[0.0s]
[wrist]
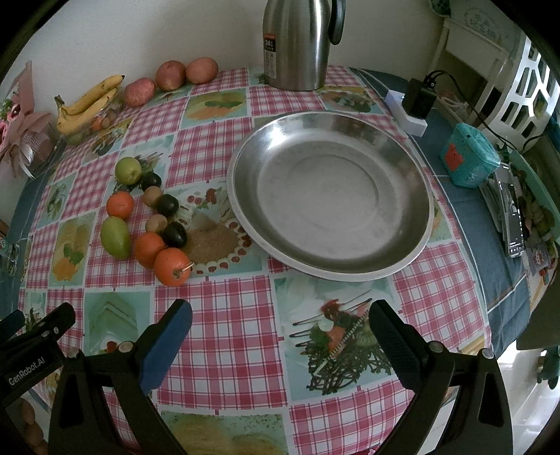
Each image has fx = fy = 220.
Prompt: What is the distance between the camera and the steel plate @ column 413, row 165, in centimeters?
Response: Around 21.8 cm

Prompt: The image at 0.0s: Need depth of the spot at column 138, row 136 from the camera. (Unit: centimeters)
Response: Around 29.0 cm

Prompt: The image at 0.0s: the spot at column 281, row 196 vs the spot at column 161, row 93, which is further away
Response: The spot at column 161, row 93

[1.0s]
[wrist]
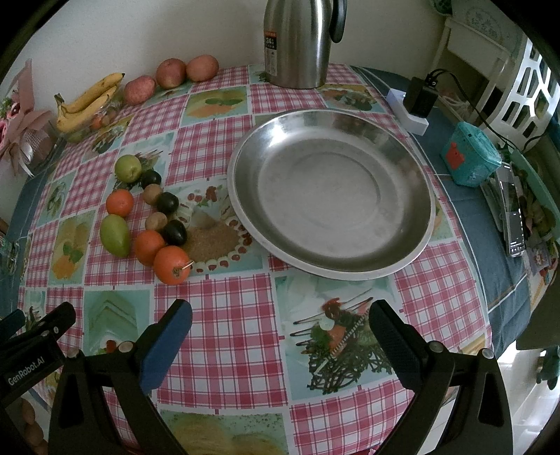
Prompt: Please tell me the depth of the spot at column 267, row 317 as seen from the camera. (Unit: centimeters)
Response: Around 17.8 cm

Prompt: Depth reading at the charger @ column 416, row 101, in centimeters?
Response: Around 23.9 cm

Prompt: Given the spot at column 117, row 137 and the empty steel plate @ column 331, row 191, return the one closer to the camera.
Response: The empty steel plate @ column 331, row 191

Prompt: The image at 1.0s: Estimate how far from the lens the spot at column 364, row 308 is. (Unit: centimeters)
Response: Around 17.9 cm

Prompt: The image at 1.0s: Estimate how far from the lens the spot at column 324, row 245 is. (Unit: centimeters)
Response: Around 20.6 cm

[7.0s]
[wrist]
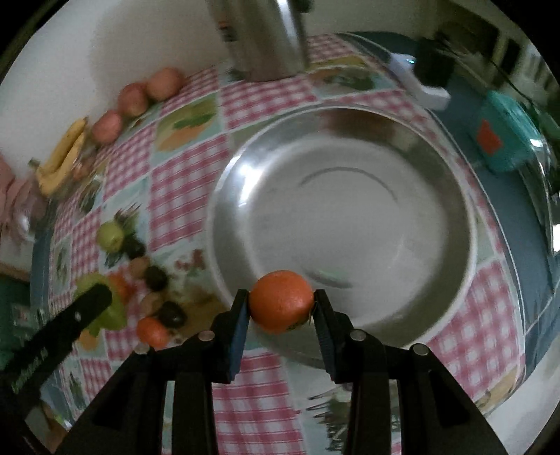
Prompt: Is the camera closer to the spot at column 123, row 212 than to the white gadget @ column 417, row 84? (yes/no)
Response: No

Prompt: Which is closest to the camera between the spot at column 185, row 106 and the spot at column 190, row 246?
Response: The spot at column 190, row 246

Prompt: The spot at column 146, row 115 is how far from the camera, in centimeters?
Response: Around 30.8 cm

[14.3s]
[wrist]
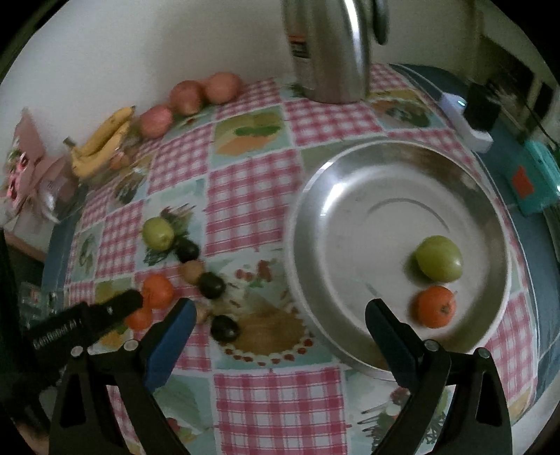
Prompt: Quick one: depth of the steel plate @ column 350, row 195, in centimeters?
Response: Around 20.9 cm

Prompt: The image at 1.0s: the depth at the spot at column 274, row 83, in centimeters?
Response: Around 33.2 cm

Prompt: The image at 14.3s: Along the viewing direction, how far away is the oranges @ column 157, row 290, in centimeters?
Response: Around 19.2 cm

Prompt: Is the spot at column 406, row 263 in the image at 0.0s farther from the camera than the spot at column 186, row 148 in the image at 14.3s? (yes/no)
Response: No

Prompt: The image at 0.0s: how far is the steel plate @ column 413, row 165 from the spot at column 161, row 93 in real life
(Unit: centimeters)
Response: Around 53.4 cm

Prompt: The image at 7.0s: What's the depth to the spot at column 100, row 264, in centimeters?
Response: Around 23.3 cm

